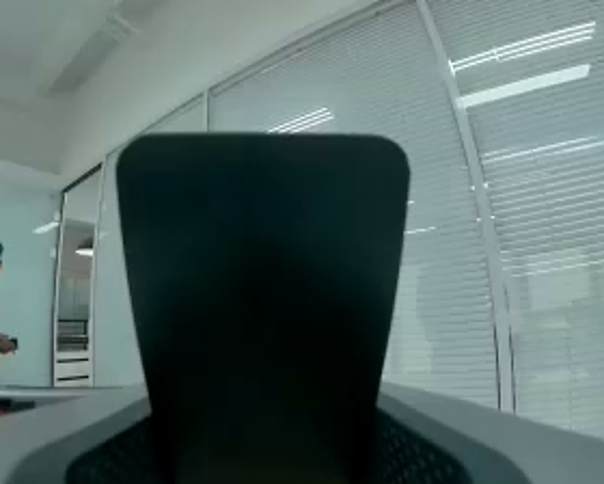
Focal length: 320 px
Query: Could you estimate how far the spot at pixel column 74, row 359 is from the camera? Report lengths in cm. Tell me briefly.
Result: Around 230.1 centimetres.
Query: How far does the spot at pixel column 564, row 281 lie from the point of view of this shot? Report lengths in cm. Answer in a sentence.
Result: The camera is 71.3 centimetres from the spot at pixel column 564, row 281.
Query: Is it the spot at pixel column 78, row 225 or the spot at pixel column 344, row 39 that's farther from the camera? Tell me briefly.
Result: The spot at pixel column 78, row 225 lies farther out.
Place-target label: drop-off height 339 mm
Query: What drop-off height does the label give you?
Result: The label gives a drop-off height of 339 mm.
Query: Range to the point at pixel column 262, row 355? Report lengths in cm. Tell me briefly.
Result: 7.5 centimetres from the camera.
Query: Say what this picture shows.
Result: A dark, rounded panel fills the middle of the view in an office-like room with glass partitions and blinds.
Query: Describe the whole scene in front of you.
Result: A large dark panel with rounded corners stands in the centre, blocking much of the view. Behind it is a bright room with a white ceiling and a wall of glass with blinds that reflects strip lights. At the left there is an open doorway, and part of a person shows at the very edge.
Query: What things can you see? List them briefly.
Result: Dark rounded panel, blinds, glass partition, doorway, ceiling lights, part of a person
